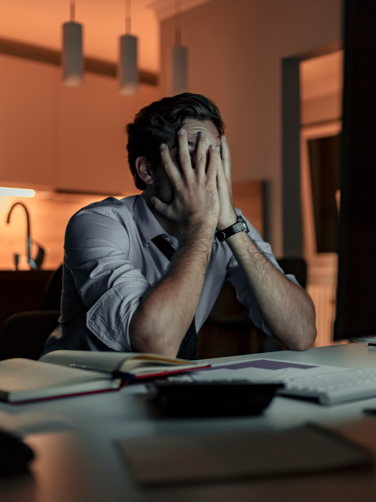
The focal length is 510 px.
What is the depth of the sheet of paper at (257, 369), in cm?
71.1
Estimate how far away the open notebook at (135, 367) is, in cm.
64.4
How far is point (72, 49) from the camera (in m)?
3.027
